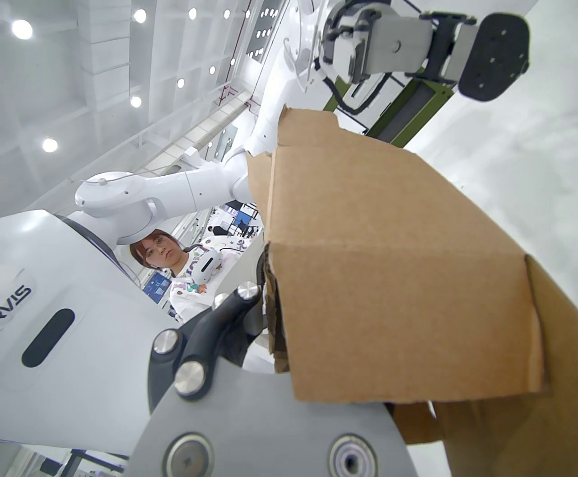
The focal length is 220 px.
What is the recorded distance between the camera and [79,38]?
9.740ft

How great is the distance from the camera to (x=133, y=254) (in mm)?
905

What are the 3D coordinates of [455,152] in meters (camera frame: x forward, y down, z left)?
(0.326, -0.123, -0.277)

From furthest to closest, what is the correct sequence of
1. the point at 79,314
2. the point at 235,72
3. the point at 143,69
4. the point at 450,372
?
1. the point at 235,72
2. the point at 143,69
3. the point at 79,314
4. the point at 450,372

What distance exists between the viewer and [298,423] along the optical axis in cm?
4.8

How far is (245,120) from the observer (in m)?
6.258

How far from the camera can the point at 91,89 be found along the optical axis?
353.6 centimetres

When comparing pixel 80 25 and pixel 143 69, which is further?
pixel 143 69

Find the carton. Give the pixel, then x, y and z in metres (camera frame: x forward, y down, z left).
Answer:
(388, 289), at (0.056, 0.016, -0.028)

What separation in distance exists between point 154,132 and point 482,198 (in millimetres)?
6485

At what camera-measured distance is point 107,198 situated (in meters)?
0.380

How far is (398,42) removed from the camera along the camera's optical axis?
159 mm

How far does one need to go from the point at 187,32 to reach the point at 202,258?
5882mm

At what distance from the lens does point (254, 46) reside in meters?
5.683

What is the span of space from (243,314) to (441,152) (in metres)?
0.433

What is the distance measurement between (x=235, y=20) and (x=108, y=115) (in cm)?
404.4

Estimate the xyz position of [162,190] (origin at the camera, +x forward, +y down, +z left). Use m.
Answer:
(0.431, -0.079, 0.243)

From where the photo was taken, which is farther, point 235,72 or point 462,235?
point 235,72
